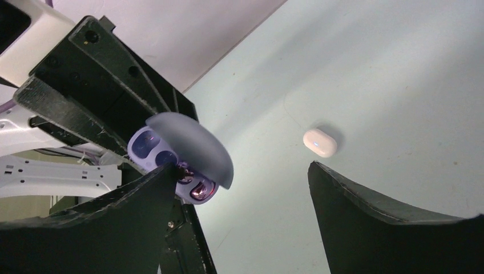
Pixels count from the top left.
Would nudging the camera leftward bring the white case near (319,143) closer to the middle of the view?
no
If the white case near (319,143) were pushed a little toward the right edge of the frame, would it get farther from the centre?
yes
